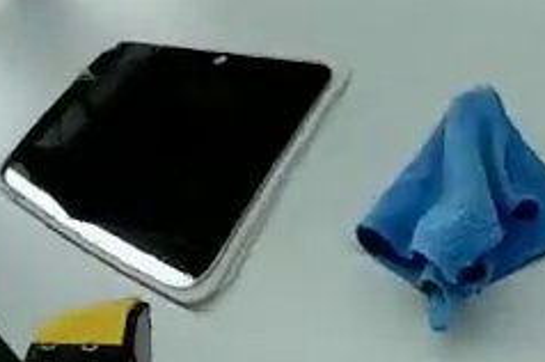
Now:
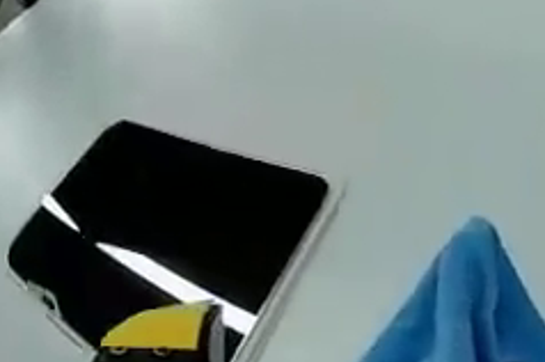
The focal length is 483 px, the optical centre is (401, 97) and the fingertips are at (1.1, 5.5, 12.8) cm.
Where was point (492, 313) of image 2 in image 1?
[502, 161]
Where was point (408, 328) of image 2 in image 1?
[418, 179]
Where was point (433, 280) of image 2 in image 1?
[441, 136]
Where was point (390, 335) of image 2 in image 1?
[400, 185]
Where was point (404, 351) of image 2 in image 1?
[415, 198]
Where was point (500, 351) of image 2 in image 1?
[513, 191]
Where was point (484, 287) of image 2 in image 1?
[492, 140]
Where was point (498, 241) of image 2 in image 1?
[501, 105]
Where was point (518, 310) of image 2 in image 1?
[526, 163]
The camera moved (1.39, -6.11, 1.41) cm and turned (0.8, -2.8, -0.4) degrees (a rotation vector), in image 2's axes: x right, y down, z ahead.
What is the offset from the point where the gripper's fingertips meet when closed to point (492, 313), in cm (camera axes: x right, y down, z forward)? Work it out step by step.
Same point in image 1: (502, 161)
Lens distortion: too large to triangulate
Depth ≈ 18.5 cm
Right of the camera ≈ 3.8 cm
Down from the camera ≈ 9.0 cm
From the fingertips = (right, down, depth) - fingertips = (3.8, 9.0, 18.5) - (1.1, 5.5, 12.8) = (2.7, 3.5, 5.7) cm
Would the fingertips close on that exact spot? no
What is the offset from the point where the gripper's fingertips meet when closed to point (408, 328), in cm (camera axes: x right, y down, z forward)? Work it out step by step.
Same point in image 1: (418, 179)
Lens distortion: too large to triangulate
Depth ≈ 19.1 cm
Right of the camera ≈ 0.3 cm
Down from the camera ≈ 10.0 cm
From the fingertips = (right, down, depth) - fingertips = (0.3, 10.0, 19.1) - (1.1, 5.5, 12.8) = (-0.8, 4.5, 6.3) cm
Would the fingertips close on that exact spot? no
